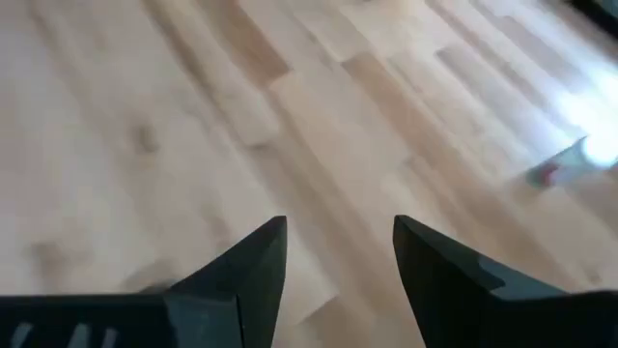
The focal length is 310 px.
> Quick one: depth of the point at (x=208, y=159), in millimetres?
Depth: 274 mm.
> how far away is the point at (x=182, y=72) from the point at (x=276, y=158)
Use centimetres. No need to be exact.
Looks like 13 cm.
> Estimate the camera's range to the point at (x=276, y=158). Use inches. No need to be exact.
It's about 11 in away.
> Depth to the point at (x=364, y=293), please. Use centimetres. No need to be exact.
Its depth is about 24 cm.
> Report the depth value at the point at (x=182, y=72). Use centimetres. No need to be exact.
30 cm, roughly.
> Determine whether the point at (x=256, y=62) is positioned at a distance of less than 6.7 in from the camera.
no
